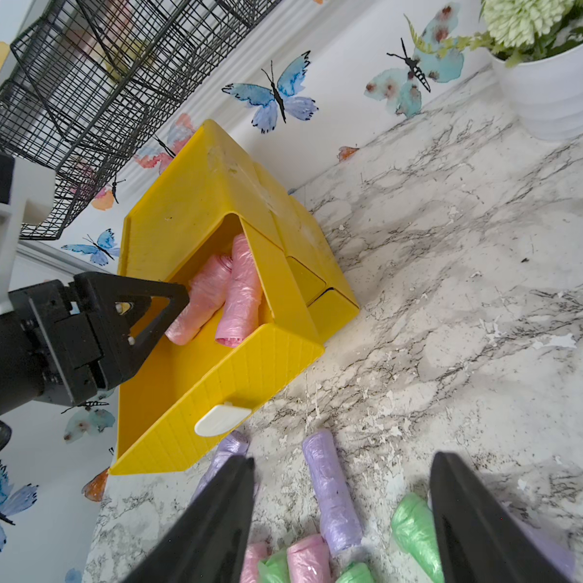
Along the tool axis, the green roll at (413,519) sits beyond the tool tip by 0.109 metres.
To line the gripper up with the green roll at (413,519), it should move 0.068 metres right and 0.205 metres down.
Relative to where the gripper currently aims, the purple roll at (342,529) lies 0.007 metres right and 0.247 metres down.
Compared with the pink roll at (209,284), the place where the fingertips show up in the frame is lower.
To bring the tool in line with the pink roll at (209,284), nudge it left.
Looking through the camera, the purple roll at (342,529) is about 0.316 metres away.
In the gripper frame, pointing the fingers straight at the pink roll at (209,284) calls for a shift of 0.127 metres left and 0.055 metres down.
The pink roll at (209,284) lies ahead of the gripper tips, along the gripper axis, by 0.233 metres.
